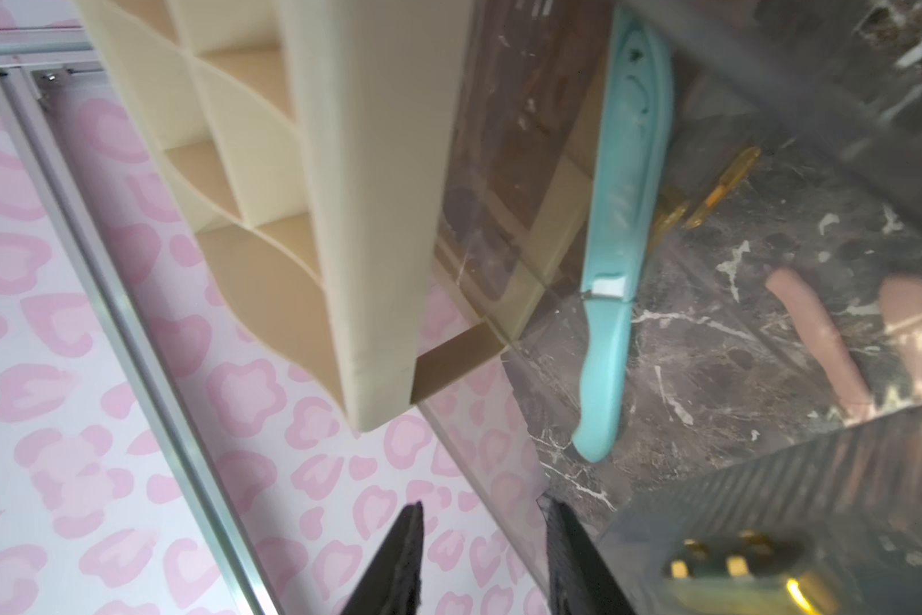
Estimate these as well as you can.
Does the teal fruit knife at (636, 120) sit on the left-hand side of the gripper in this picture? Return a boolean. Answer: False
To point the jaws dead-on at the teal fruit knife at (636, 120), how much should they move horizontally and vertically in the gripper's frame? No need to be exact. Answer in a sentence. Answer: In the tool frame, pointing the fingers straight at the teal fruit knife at (636, 120) calls for a shift of 4 centimetres right and 8 centimetres up.
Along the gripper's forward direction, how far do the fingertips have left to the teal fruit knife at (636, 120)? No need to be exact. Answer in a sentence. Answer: The teal fruit knife at (636, 120) lies ahead of the gripper tips, along the gripper axis, by 6 centimetres.
